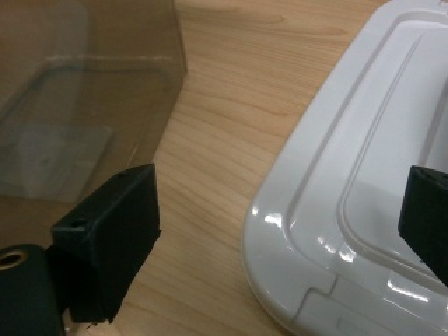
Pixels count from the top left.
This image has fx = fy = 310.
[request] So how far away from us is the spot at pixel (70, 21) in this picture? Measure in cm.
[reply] 27.7
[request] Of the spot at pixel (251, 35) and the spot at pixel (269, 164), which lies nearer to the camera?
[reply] spot at pixel (269, 164)
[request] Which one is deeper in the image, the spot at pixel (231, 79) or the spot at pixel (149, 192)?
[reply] spot at pixel (231, 79)
